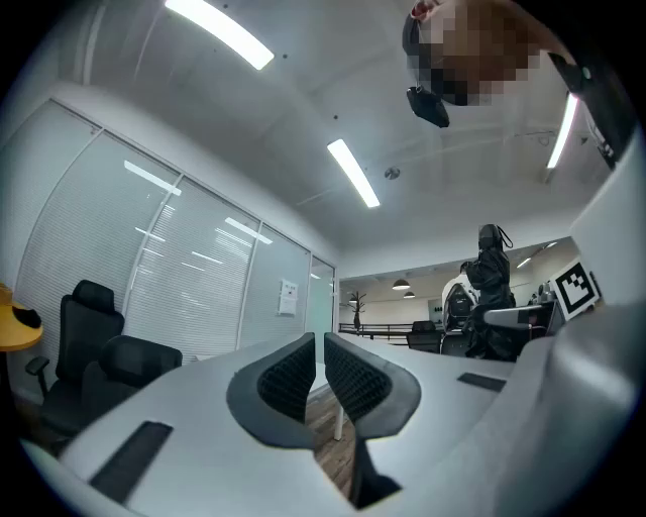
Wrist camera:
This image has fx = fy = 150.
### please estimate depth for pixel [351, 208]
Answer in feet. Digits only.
9.4

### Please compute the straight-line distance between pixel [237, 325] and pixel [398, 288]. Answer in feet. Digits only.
12.4

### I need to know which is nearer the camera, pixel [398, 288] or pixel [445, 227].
pixel [445, 227]

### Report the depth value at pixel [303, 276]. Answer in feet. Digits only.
7.5

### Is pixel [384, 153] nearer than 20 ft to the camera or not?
yes

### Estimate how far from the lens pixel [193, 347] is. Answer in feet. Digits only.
3.1

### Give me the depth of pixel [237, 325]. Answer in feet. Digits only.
4.3

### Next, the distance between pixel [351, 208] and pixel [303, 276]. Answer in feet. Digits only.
5.4

